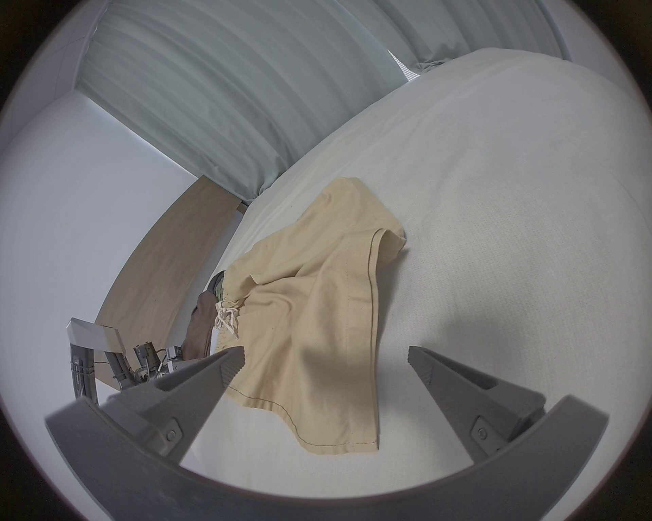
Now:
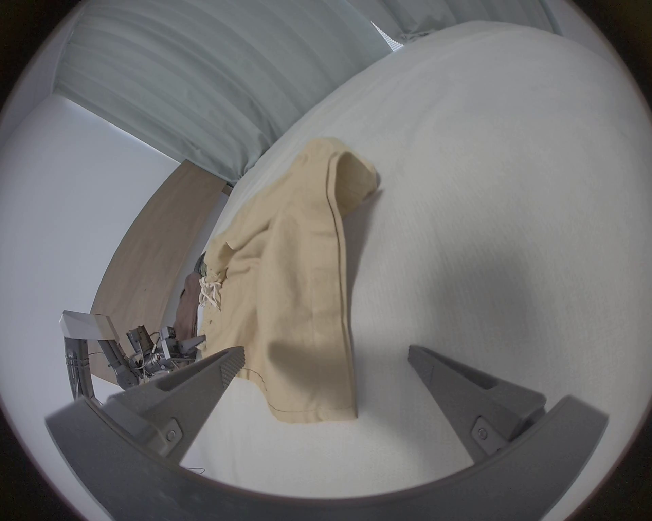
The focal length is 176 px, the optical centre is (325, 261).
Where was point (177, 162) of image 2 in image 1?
[195, 177]
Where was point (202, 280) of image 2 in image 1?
[218, 304]
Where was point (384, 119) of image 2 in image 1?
[407, 168]
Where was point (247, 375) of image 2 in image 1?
[270, 407]
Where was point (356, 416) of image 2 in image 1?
[378, 447]
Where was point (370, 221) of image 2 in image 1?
[396, 281]
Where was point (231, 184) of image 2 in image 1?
[246, 203]
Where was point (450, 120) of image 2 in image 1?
[473, 181]
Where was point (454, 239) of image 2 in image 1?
[470, 310]
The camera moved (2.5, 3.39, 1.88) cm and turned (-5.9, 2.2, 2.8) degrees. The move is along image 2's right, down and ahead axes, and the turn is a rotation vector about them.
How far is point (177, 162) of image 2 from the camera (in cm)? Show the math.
Same point in image 1: (195, 177)
Lens distortion: too large to triangulate
Estimated depth ≈ 98.8 cm
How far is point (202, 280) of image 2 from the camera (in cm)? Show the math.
Same point in image 1: (218, 304)
Lens distortion: too large to triangulate
Estimated depth ≈ 37.9 cm
